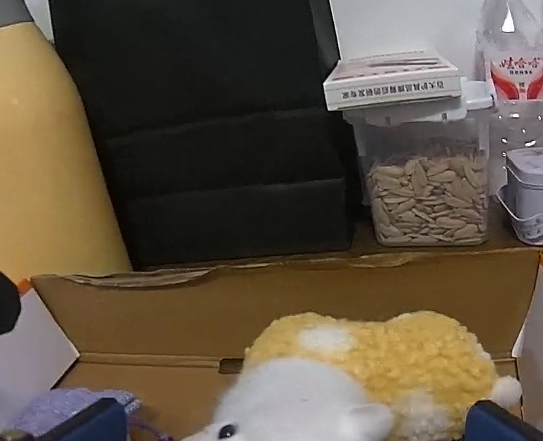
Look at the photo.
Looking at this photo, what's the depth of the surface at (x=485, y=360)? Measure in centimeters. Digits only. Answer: 18.8
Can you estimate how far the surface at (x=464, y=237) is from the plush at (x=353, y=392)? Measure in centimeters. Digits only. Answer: 29.4
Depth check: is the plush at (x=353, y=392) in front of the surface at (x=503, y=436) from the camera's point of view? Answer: No.
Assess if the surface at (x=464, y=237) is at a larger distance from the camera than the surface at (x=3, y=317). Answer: Yes.
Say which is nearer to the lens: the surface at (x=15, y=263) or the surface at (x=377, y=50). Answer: surface at (x=15, y=263)
